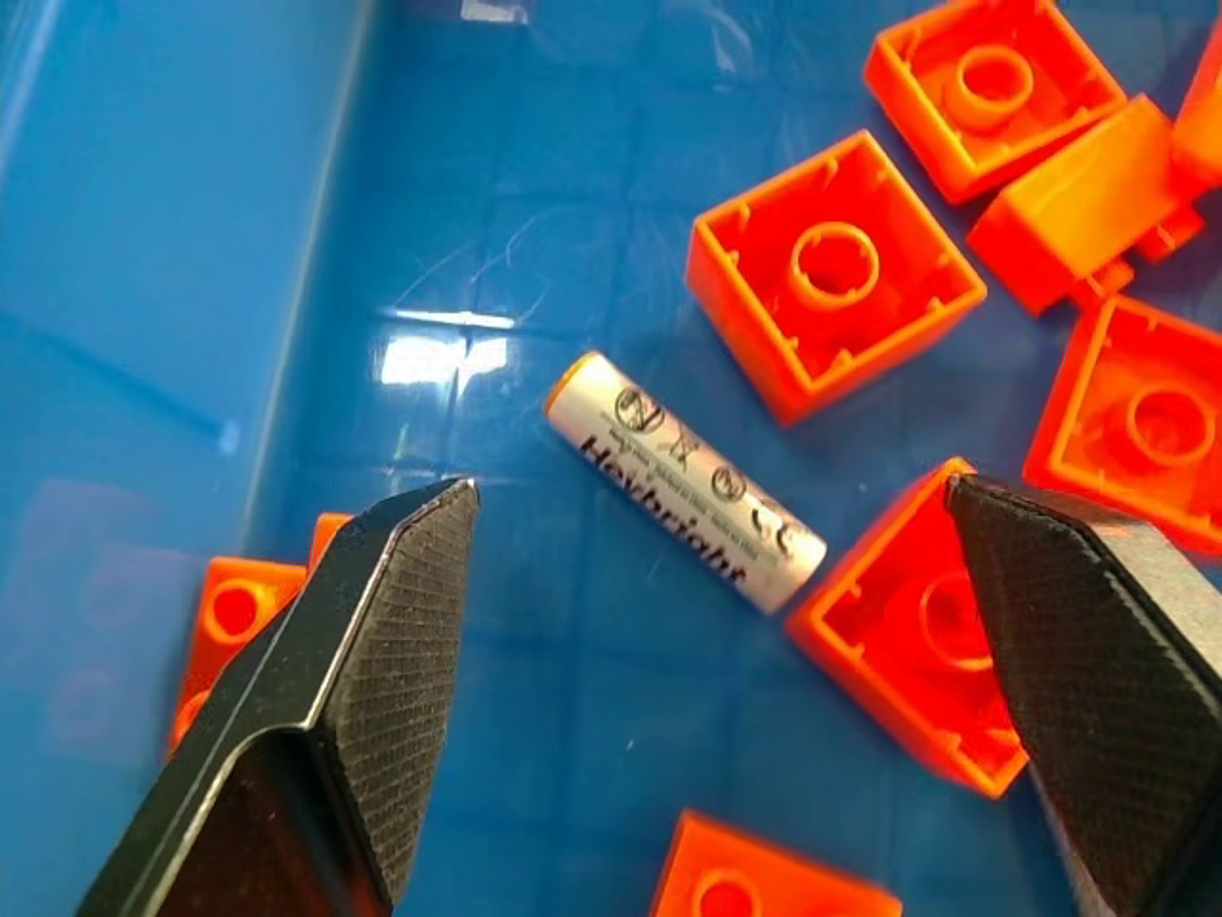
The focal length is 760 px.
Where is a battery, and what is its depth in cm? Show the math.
Location: (749, 539)
Opposite edges: (561, 380), (801, 584)
Span in the image = √((801 - 561)² + (584 - 380)²) = 315 px
True span ≈ 5.1 cm
Distance from the camera = focal length × true span / span in the image = 760 × 5.1 / 315 = 12.3 cm
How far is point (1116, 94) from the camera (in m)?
0.13
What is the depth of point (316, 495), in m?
0.14
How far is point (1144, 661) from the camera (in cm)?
6.3
